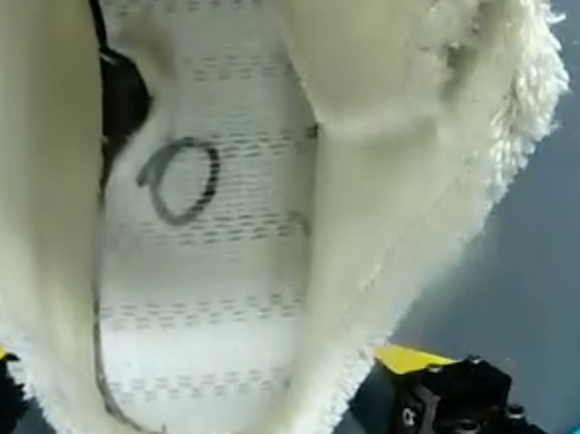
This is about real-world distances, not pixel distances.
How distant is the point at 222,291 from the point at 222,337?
0.048ft

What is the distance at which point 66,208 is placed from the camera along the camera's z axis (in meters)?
0.09

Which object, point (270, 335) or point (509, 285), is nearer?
point (270, 335)

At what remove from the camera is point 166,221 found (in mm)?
118

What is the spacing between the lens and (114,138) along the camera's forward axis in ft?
0.38

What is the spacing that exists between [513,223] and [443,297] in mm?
45

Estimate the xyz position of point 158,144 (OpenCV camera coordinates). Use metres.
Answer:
(-0.039, -0.022, 0.122)

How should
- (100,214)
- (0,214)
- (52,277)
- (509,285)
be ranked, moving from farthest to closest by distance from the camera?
(509,285) → (100,214) → (52,277) → (0,214)

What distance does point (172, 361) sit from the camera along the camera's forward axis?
120 millimetres

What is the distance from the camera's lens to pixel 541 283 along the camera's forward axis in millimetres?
170

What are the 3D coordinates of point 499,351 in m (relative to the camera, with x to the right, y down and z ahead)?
(0.096, 0.059, 0.166)

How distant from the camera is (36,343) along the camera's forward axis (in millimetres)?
72

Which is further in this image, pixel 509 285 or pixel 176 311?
pixel 509 285

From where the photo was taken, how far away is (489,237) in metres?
0.16

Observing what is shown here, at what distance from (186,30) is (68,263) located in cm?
8.2

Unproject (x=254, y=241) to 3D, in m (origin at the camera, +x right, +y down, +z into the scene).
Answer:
(-0.011, 0.007, 0.125)

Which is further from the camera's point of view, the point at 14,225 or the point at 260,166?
the point at 260,166

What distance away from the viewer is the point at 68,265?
95 mm

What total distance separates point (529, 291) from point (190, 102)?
0.16 metres

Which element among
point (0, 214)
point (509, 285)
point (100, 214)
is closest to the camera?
point (0, 214)

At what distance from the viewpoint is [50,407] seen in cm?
7.5

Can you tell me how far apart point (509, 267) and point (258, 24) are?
139 mm
